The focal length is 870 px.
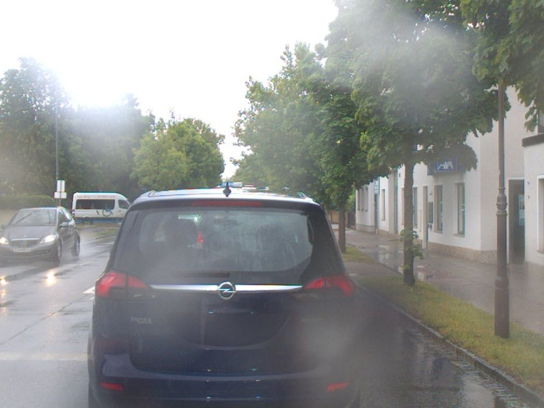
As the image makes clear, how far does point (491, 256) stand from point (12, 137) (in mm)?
37757

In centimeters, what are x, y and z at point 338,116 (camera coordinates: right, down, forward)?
(225, -284, 2963)

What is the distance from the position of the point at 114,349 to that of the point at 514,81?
438 cm

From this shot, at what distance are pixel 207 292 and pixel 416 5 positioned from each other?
10.6m

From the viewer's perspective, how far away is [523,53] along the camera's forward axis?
721cm

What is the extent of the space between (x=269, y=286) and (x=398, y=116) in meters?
10.3

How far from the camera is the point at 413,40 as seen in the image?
53.5 feet

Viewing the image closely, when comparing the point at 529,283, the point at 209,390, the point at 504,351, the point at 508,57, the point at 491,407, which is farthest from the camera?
the point at 491,407

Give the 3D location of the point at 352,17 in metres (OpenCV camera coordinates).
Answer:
(1.40, -3.11, 15.22)

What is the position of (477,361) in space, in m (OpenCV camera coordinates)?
(2.10, 1.53, 8.89)

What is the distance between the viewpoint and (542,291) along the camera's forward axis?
630 inches

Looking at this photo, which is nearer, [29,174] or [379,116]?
[379,116]

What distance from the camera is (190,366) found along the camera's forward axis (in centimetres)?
513

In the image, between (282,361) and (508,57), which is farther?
(508,57)

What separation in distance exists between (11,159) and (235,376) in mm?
52882

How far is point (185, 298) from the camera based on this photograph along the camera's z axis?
5149 millimetres

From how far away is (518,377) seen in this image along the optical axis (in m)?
7.82

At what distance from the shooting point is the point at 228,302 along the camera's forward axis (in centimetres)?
515

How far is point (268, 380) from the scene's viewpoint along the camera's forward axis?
509cm

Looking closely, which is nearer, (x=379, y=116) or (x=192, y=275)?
(x=192, y=275)

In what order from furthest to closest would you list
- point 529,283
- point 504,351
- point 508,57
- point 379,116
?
point 529,283, point 379,116, point 504,351, point 508,57

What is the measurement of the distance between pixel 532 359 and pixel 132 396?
451 cm

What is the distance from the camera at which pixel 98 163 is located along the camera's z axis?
189 ft
